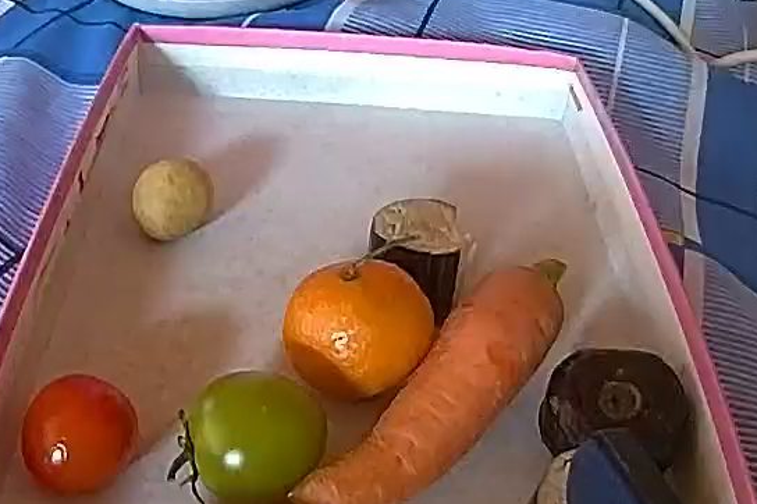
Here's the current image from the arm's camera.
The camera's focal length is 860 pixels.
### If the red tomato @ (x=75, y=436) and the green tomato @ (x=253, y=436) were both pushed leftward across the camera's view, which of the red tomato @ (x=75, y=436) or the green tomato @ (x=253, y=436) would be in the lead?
the red tomato

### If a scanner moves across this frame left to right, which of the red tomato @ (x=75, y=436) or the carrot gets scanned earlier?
the red tomato

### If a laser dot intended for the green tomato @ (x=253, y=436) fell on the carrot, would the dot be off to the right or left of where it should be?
right

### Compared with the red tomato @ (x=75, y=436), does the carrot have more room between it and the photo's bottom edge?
yes

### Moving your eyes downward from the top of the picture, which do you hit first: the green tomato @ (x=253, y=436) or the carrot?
the carrot

